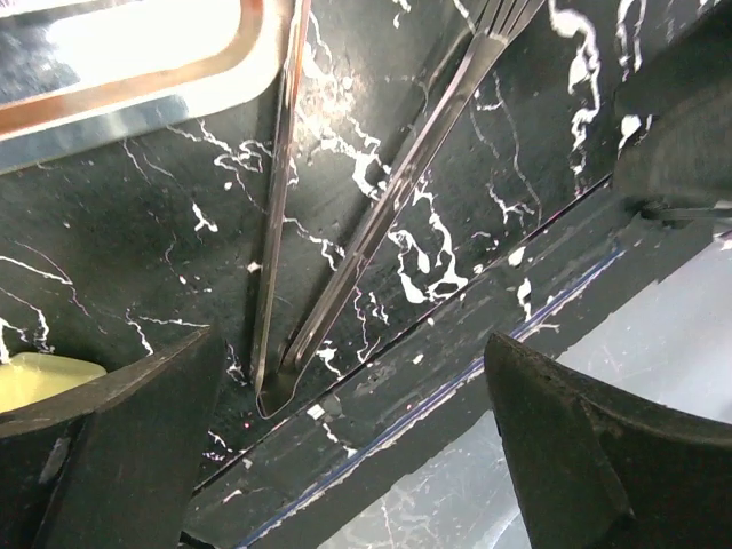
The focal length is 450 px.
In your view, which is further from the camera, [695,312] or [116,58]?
[695,312]

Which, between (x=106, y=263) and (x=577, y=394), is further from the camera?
(x=106, y=263)

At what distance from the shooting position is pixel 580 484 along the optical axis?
8.5 cm

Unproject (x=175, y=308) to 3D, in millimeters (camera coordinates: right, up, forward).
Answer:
(-89, -15, 218)

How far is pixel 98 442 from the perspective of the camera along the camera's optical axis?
0.07 meters

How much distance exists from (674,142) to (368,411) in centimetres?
23.3

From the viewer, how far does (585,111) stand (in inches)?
10.52

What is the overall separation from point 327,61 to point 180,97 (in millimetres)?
66

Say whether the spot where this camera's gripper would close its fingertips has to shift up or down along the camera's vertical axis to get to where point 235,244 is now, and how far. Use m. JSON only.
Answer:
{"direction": "up", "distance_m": 0.035}

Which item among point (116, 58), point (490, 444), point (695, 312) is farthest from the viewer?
point (695, 312)

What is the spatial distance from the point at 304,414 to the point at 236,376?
0.189 ft

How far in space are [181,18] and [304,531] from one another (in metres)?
0.33

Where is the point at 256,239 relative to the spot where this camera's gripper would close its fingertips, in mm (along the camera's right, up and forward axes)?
(-48, 38, 71)

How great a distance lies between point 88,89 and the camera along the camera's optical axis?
168 mm

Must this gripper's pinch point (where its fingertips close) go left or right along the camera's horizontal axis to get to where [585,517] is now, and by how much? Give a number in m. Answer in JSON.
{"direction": "right", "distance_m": 0.044}

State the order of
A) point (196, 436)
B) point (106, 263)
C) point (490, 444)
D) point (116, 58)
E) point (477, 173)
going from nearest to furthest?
point (196, 436) → point (116, 58) → point (106, 263) → point (477, 173) → point (490, 444)

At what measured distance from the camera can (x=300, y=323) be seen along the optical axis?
0.25 meters

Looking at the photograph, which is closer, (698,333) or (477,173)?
(477,173)

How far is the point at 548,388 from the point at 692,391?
52.5 centimetres

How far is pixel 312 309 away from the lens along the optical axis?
25.0 centimetres

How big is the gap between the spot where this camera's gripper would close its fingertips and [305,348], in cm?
11.5

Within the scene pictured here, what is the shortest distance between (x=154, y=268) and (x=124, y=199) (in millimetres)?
34

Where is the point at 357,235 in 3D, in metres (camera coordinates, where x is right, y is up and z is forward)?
(0.000, 0.023, 0.241)

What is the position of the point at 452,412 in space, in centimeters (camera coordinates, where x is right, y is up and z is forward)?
(7.1, -10.2, 33.7)

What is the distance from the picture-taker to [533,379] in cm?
10.7

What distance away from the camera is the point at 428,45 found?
21.3cm

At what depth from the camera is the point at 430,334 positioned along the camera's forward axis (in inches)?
11.71
